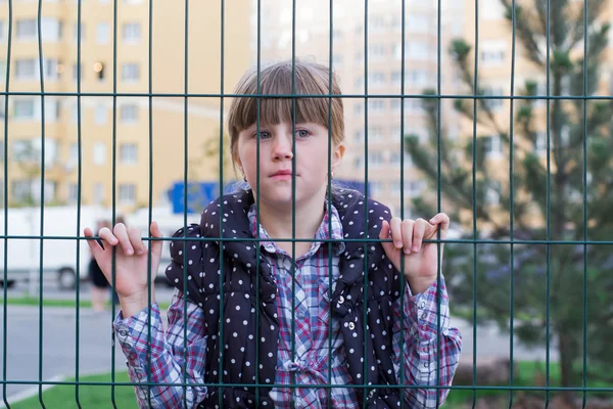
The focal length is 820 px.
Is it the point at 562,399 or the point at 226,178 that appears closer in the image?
the point at 562,399

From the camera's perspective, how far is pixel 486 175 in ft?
20.2

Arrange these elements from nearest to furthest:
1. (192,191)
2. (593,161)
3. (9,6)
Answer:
(9,6) → (593,161) → (192,191)

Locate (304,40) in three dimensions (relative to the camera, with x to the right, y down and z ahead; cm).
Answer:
(-2, -187, 938)

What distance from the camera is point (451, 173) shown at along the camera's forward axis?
247 inches

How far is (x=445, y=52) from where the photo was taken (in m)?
6.52

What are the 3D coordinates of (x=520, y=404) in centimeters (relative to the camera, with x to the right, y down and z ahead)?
(158, 147, 607)

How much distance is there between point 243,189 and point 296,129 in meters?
0.33

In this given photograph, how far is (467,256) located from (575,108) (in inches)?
52.7

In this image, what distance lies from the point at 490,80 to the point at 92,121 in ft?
100

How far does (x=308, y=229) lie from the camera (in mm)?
1970

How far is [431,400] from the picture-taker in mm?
1847

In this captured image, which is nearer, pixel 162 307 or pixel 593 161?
pixel 593 161

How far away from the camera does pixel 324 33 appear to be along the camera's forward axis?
7.88m

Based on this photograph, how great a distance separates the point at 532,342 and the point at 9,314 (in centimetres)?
986

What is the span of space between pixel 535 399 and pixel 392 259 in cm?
475

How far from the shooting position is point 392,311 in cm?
189

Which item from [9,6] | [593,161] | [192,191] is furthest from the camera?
[192,191]

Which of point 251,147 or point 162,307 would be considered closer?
point 251,147

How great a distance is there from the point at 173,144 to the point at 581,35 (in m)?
28.5

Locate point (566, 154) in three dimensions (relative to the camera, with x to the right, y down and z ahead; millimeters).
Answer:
(1827, -348, 5789)

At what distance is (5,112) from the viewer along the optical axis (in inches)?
70.2

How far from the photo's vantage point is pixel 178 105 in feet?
97.1
